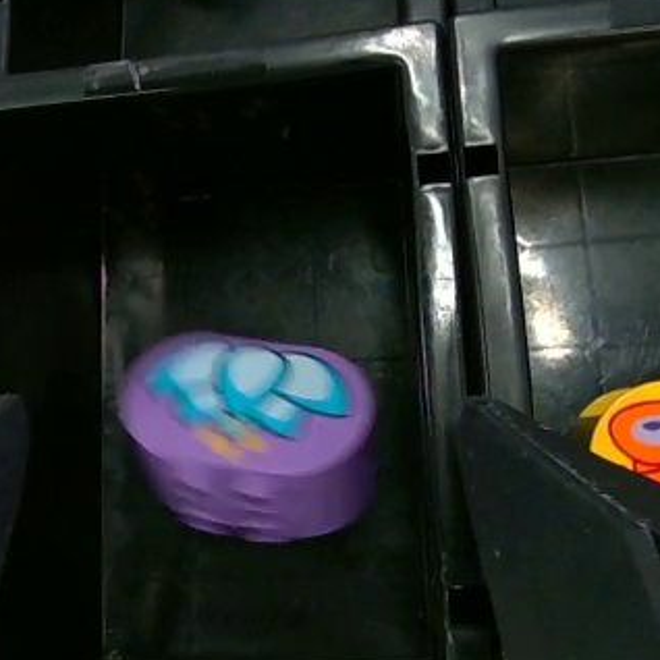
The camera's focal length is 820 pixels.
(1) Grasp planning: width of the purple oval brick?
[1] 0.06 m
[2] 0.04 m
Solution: [1]
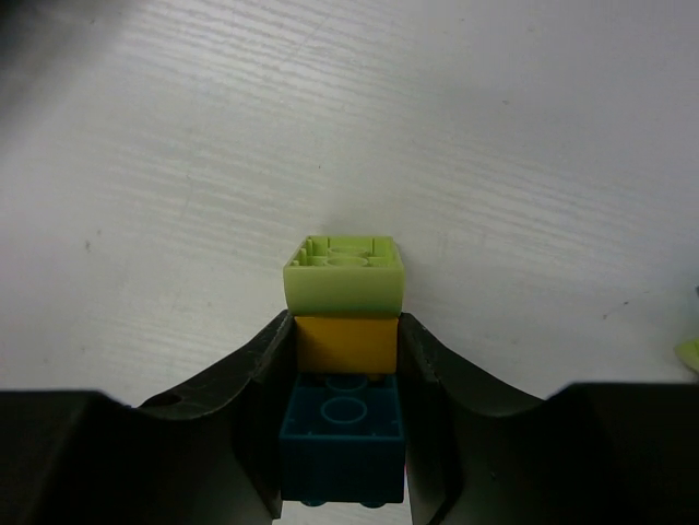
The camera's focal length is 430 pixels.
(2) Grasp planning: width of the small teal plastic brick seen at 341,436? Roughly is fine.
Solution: 0.03 m
